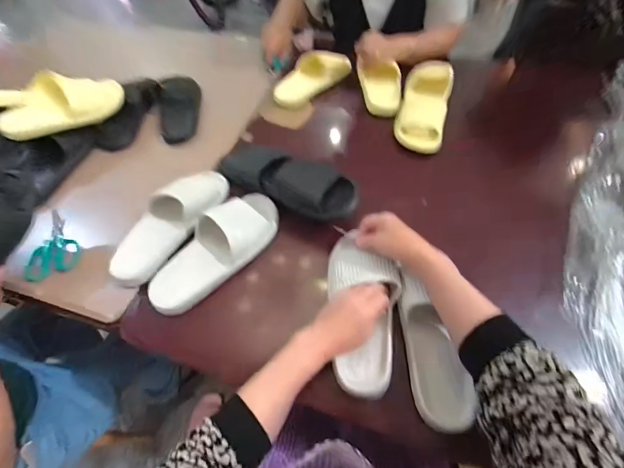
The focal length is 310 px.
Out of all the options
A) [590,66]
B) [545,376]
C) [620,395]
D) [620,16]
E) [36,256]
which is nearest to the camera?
[545,376]

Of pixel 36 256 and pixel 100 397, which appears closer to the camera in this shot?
pixel 36 256

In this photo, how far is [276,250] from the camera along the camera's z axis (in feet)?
1.98

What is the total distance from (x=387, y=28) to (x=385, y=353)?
33.50 inches

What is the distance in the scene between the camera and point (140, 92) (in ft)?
2.66

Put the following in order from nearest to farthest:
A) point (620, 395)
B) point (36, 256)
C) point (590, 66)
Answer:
point (620, 395) → point (36, 256) → point (590, 66)

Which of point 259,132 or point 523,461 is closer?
point 523,461

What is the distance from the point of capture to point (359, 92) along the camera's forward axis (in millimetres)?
853

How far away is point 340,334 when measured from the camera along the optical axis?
418 millimetres

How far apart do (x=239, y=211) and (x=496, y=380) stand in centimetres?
44.5

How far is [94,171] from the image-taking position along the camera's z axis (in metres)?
0.68

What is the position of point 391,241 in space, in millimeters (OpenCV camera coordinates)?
(117, 11, 451)

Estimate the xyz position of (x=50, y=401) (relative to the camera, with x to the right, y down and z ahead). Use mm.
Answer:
(-559, 358, 653)

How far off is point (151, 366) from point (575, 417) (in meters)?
1.08

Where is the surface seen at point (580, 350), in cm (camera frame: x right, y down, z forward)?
(39.2, 17.0, 44.7)

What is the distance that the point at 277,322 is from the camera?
592 mm

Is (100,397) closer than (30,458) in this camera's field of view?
No

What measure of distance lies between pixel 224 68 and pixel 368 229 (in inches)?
36.78

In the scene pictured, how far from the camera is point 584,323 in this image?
18.10 inches

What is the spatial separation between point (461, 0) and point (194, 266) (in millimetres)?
971

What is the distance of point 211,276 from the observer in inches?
20.78

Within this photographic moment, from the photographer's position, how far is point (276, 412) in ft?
1.28

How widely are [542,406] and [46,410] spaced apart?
34.35 inches
